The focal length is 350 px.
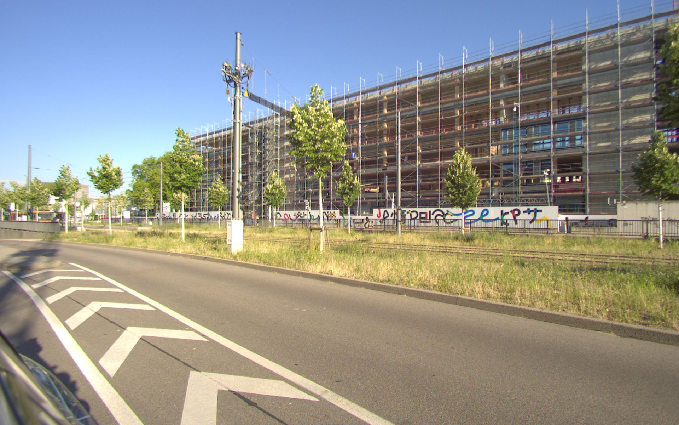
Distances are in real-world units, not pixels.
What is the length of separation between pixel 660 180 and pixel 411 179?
1607 inches

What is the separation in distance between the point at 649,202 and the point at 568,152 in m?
8.33

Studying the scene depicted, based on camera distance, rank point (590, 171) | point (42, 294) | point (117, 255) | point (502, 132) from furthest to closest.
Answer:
point (502, 132) → point (590, 171) → point (117, 255) → point (42, 294)

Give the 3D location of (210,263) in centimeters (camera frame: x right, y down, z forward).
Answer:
(-408, 166, 1161)

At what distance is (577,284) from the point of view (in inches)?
272

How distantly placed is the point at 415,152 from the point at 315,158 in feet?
149

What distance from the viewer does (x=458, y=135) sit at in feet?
149

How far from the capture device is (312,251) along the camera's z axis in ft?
41.2

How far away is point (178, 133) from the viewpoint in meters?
19.2

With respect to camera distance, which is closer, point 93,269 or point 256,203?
point 93,269

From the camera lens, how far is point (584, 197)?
36349 millimetres

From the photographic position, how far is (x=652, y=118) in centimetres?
3364

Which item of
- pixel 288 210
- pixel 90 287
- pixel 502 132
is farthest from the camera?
pixel 288 210

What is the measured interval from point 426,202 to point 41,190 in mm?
44708

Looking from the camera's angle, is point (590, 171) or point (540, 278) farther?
point (590, 171)

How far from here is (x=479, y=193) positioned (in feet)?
78.2

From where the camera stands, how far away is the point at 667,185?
17636 millimetres

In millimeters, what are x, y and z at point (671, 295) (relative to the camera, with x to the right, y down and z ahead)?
(5809, 1409, 6089)

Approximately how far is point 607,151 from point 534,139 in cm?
655

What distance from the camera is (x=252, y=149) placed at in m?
71.9

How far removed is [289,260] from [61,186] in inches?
1193

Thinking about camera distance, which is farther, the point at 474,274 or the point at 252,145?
the point at 252,145

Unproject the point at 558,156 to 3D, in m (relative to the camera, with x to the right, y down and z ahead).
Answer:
(23.54, -5.59, 36.94)
